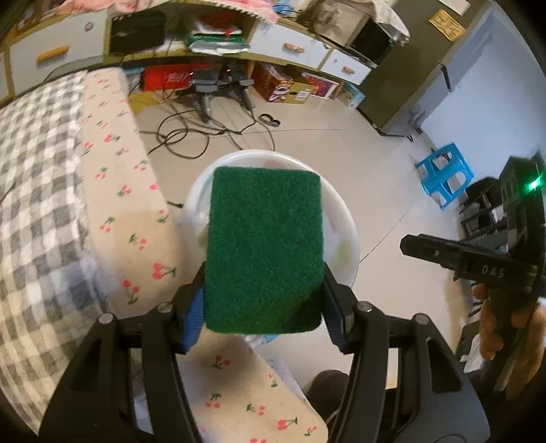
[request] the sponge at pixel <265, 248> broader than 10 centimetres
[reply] No.
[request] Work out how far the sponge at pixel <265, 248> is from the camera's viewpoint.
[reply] 9.6 centimetres.
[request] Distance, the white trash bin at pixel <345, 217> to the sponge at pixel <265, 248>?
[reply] 16.9 centimetres.
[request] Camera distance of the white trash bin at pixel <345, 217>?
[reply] 23.5 centimetres.
